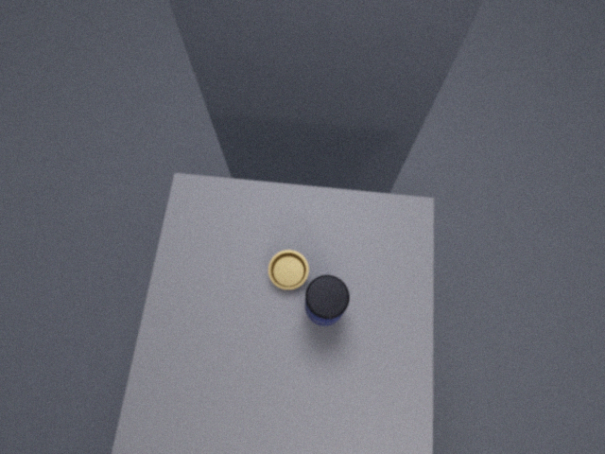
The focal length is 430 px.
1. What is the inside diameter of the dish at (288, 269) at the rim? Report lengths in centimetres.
7
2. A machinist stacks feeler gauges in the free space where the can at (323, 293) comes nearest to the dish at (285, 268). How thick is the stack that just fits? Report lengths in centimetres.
2
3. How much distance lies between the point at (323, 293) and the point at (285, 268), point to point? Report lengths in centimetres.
14
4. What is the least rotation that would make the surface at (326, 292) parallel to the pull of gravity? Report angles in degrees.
90
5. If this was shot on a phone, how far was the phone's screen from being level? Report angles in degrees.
19
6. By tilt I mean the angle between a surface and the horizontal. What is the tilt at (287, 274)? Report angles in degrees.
0
